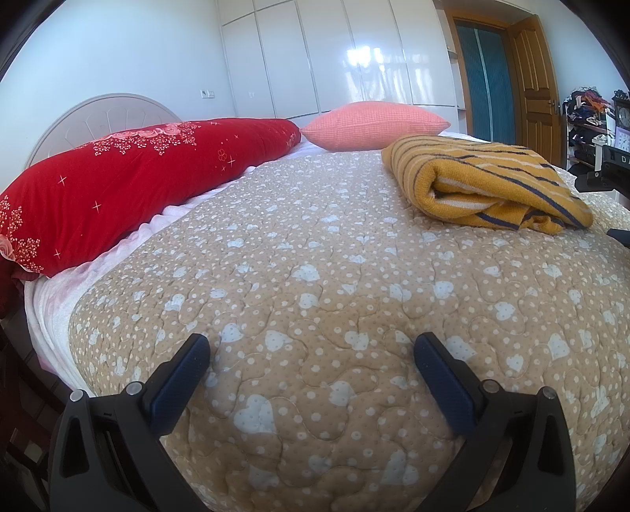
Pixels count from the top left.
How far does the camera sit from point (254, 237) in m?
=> 0.230
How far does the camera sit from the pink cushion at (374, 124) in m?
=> 0.542
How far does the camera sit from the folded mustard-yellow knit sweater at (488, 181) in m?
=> 0.125
